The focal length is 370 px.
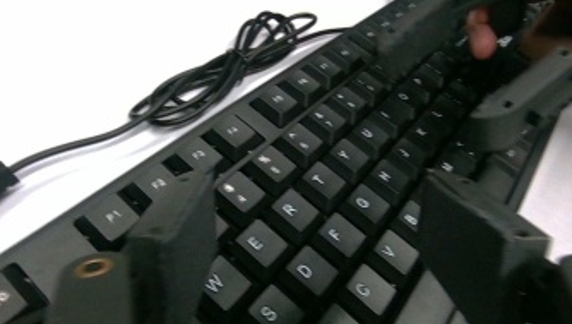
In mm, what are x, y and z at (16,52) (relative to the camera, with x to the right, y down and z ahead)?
(-135, -55, 186)

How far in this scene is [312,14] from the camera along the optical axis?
0.236 metres

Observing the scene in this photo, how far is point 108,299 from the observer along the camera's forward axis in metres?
0.056

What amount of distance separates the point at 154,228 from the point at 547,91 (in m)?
0.139

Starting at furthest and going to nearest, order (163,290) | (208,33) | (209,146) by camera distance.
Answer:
(208,33) > (209,146) > (163,290)

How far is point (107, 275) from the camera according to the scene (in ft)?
0.199

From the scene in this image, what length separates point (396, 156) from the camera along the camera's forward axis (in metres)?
0.167

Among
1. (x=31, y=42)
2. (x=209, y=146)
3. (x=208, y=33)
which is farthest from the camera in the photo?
(x=208, y=33)

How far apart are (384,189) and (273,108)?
0.195 feet

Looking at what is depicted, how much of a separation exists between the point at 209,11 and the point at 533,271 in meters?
0.231

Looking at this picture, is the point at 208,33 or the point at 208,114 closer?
the point at 208,114

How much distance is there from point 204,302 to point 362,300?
52 millimetres

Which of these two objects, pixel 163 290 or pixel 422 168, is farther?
pixel 422 168

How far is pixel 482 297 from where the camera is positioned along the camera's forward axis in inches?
2.82

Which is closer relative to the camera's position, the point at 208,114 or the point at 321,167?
the point at 321,167

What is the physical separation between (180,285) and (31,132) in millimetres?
132

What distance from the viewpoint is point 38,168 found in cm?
15.0

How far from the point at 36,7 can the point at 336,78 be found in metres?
0.172

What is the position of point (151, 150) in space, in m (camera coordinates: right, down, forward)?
(-0.060, -0.005, 0.166)

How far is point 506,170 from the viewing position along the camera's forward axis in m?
0.178

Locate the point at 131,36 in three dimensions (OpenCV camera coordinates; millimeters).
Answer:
(-87, -71, 211)

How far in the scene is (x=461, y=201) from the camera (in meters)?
0.078

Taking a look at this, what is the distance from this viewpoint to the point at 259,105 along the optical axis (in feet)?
0.557
